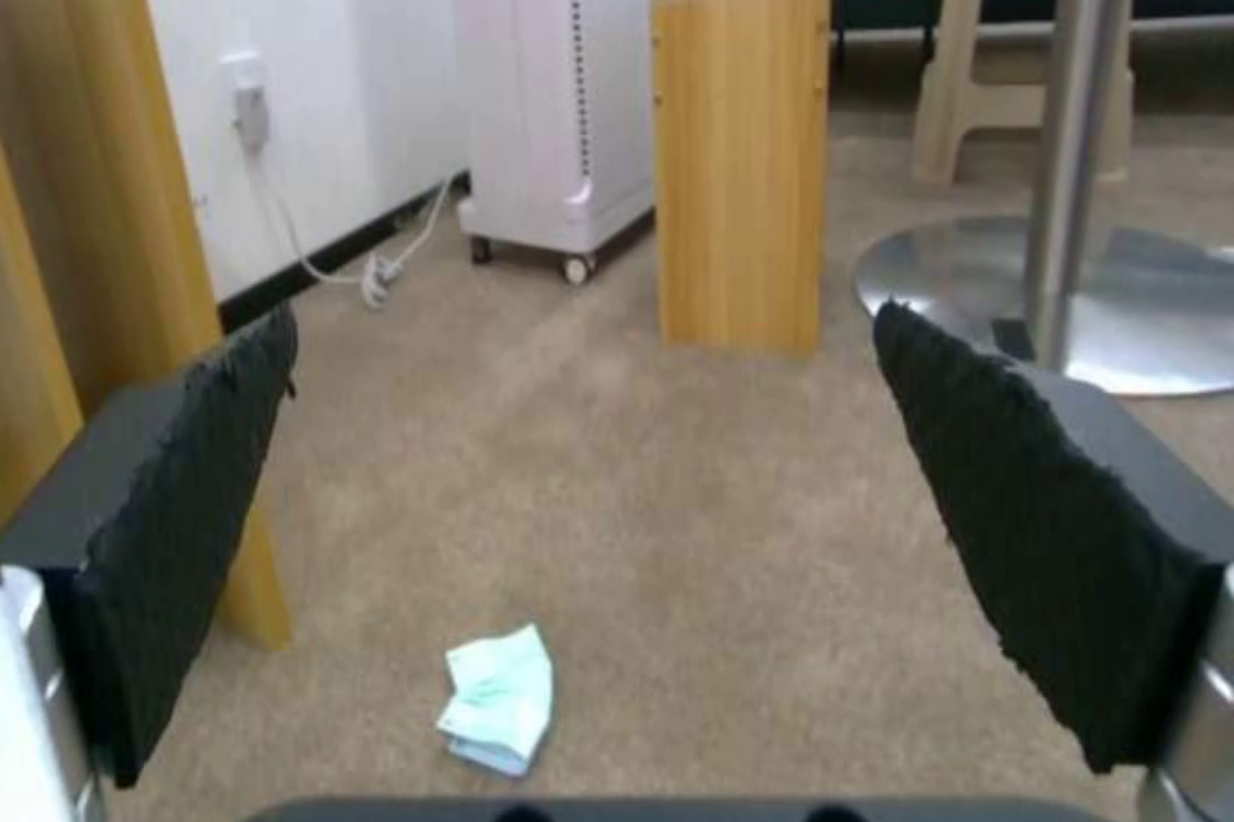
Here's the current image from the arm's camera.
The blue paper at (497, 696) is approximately 9.4 centimetres in width.
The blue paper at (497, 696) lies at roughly 64.0 centimetres from the camera.
